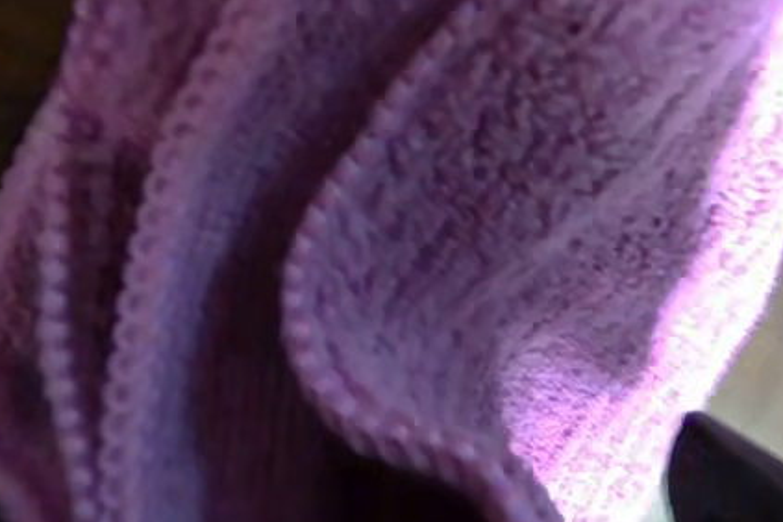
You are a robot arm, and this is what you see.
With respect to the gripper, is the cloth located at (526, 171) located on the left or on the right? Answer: right
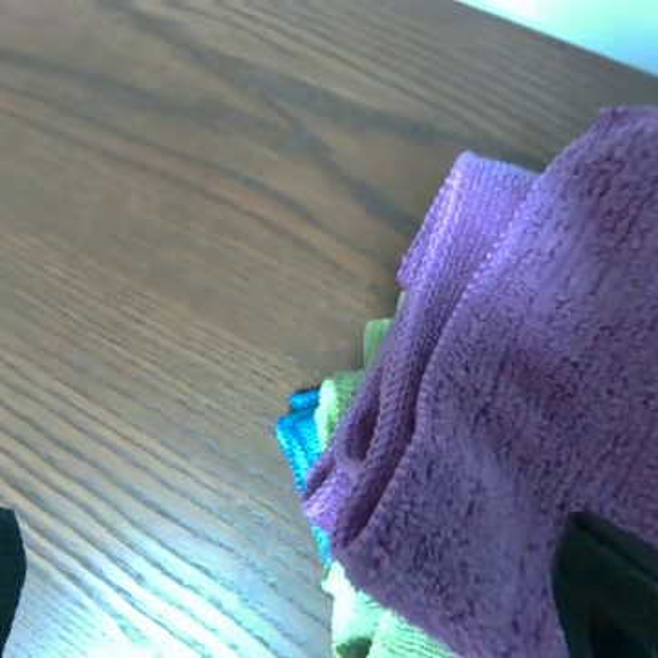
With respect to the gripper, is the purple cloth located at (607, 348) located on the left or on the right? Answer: right
